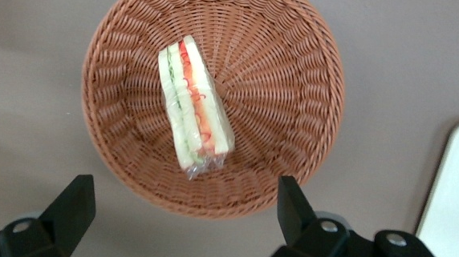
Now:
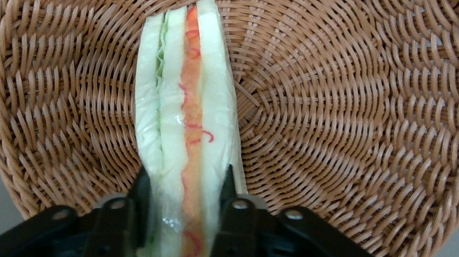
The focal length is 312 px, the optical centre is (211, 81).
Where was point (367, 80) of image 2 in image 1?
[284, 66]
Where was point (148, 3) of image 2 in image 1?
[160, 43]
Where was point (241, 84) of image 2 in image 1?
[215, 78]
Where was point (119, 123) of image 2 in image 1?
[152, 112]
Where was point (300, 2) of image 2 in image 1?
[239, 30]
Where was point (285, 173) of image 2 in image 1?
[250, 126]
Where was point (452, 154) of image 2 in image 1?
[326, 95]
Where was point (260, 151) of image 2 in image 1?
[233, 115]
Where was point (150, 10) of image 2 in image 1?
[161, 46]
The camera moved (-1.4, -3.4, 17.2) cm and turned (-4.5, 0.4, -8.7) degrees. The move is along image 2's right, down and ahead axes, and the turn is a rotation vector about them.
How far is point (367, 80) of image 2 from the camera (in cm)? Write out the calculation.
Same point in image 1: (284, 66)
Lens distortion: small
With the camera's turn undone = (284, 66) rotated by (4.5, -0.4, 8.7) degrees = (285, 53)
Parallax in x = 285 - 367 = -82 px
Pixels from centre = 285 - 211 = 74 px
Depth = (focal length * move right - pixels from centre * move ahead) / parallax = (312 * (-1.4) - 74 * 17.2) / (-82) = (-436.8 - 1272.8) / (-82) = -1709.6 / (-82) = 20.8 cm
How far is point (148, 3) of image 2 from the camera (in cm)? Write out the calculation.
Same point in image 1: (160, 43)
Lens distortion: small
With the camera's turn undone = (160, 43) rotated by (4.5, -0.4, 8.7) degrees = (165, 10)
Parallax in x = 165 - 148 = 17 px
Pixels from centre = 165 - 211 = -46 px
Depth = (focal length * move right - pixels from centre * move ahead) / parallax = (312 * (-1.4) - (-46) * 17.2) / 17 = (-436.8 - (-791.2)) / 17 = 354.4 / 17 = 20.8 cm
